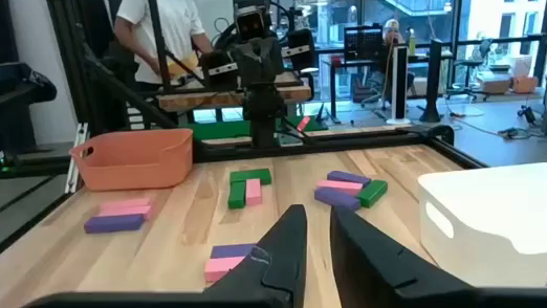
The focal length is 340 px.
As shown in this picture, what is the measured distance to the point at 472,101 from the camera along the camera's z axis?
184.83 inches

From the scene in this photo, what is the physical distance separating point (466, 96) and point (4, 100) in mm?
5120

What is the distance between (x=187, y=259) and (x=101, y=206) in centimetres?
24.7

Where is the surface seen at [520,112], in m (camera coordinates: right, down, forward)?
(2.899, -0.487, 3.834)

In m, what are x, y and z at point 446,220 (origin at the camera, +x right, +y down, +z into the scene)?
(0.171, 0.066, 0.325)

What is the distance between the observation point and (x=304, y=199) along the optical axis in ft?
1.795

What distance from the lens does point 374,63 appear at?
14.185 feet

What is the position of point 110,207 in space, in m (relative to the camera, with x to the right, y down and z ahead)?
(-0.252, 0.084, 0.539)

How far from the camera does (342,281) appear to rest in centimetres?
8.9

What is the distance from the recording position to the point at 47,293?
14.71 inches

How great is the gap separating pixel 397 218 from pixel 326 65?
4.247 m

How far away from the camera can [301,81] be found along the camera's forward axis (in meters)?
1.941

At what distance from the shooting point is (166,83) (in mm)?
1867

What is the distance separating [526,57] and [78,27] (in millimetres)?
5359

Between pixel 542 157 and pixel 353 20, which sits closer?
pixel 542 157

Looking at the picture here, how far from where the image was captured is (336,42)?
438.0cm

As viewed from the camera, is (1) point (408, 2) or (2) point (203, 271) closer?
(2) point (203, 271)

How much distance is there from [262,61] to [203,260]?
0.947ft

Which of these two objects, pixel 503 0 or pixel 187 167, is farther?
pixel 503 0

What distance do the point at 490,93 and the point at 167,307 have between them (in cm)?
553.6

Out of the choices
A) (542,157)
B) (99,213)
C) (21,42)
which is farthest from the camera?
(21,42)

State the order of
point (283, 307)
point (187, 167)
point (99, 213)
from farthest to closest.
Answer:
point (187, 167) → point (99, 213) → point (283, 307)

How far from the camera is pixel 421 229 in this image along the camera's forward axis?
39.6 cm
